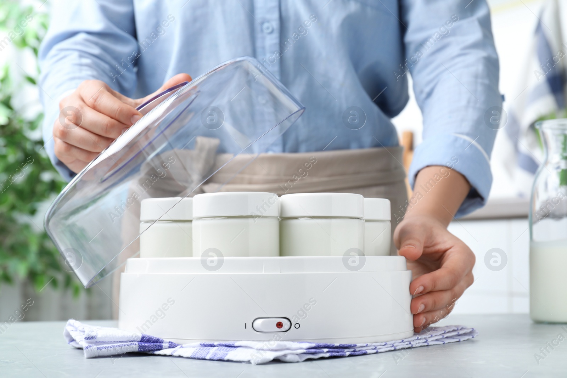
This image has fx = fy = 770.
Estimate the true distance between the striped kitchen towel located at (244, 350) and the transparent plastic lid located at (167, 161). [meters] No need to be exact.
0.17 m

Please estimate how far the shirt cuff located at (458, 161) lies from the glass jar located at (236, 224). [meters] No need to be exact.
0.31 m

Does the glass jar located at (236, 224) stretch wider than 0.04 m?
yep

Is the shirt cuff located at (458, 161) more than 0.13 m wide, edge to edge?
nope

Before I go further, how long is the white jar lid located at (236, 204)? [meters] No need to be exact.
0.07 m

